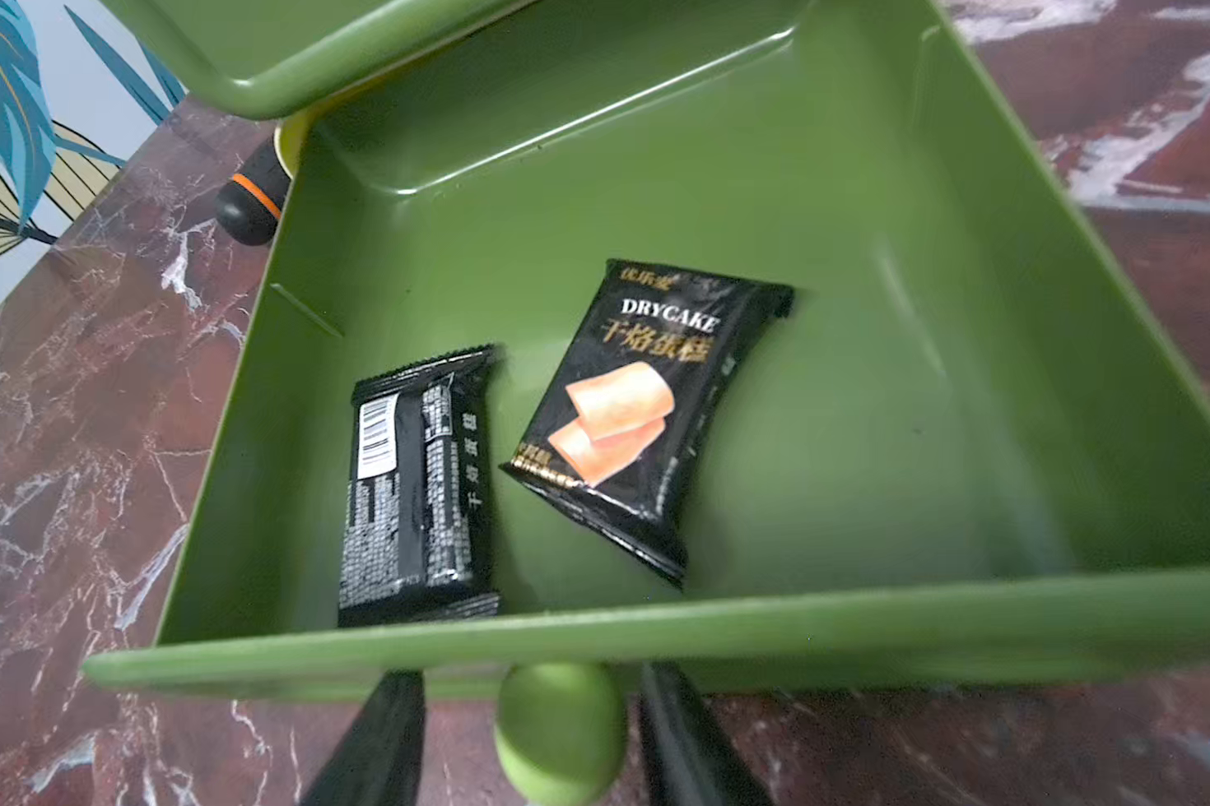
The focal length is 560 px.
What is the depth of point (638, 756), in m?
0.126
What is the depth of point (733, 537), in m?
0.134
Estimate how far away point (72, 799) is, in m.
0.186
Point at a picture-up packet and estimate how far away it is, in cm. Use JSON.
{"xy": [642, 410], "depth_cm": 14.1}
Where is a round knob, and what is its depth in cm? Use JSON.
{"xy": [556, 735], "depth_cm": 9.2}
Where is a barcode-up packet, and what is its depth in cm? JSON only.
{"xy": [416, 488], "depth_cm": 16.1}
